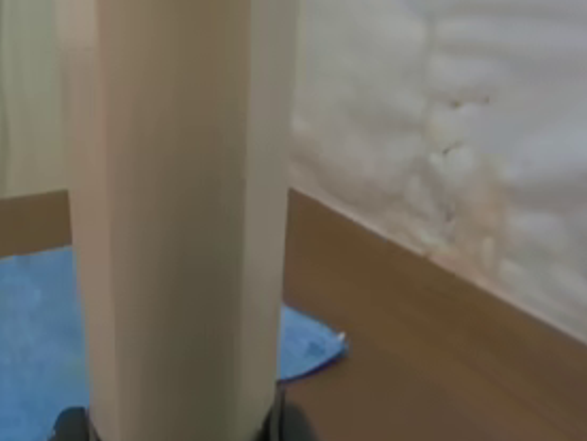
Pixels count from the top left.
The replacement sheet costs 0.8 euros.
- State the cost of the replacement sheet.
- The replacement sheet costs 0.8 euros.
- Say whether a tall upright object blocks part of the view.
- Yes, it does.
- How much distance lies between pixel column 113, row 84 and pixel column 28, row 60, point to point (cm)? A rough figure will do.
- 159 centimeters
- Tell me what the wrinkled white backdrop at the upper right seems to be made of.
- Fabric or soft sheeting
- What's the range from the camera to pixel column 288, row 292 (cm)? A rough figure will do.
- 65 centimeters
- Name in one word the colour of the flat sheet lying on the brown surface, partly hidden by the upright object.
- Blue
